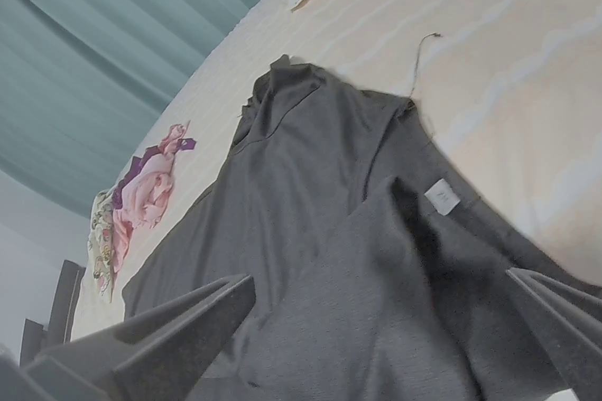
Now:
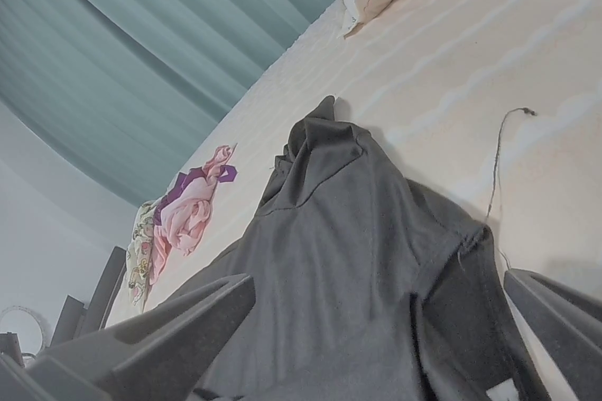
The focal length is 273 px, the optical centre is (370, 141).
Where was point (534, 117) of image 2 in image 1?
[441, 37]
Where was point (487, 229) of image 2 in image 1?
[411, 100]
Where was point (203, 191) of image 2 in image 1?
[163, 165]
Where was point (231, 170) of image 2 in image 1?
[189, 141]
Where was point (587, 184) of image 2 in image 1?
[475, 66]
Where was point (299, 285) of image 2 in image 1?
[278, 186]
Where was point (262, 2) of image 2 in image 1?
out of view
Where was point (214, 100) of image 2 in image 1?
[156, 91]
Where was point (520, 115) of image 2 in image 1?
[431, 38]
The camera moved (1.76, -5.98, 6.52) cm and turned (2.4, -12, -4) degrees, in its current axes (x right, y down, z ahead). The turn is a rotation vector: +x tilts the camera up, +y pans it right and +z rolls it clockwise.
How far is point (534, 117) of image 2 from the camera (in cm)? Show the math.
Match in image 1: (441, 37)
Lens distortion: too large to triangulate
Depth ≈ 14.6 cm
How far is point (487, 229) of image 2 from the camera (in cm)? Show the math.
Match in image 1: (411, 100)
Lens distortion: too large to triangulate
Depth ≈ 12.5 cm
